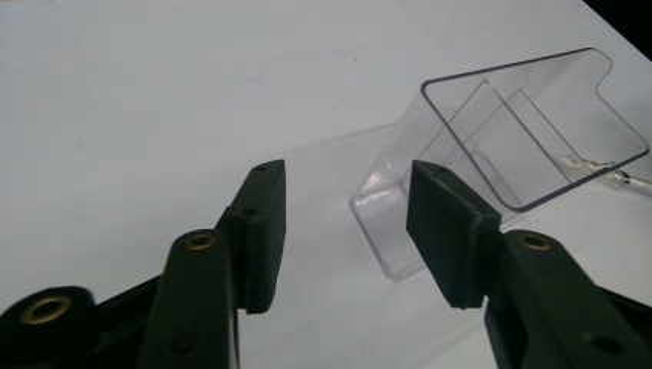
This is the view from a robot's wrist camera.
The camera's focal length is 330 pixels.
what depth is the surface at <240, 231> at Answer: About 77 mm.
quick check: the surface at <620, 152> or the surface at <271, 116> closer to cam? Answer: The surface at <620, 152>.
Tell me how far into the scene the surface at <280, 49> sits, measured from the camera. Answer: About 271 mm.
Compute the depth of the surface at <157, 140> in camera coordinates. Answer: About 207 mm.
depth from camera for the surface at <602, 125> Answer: About 185 mm.
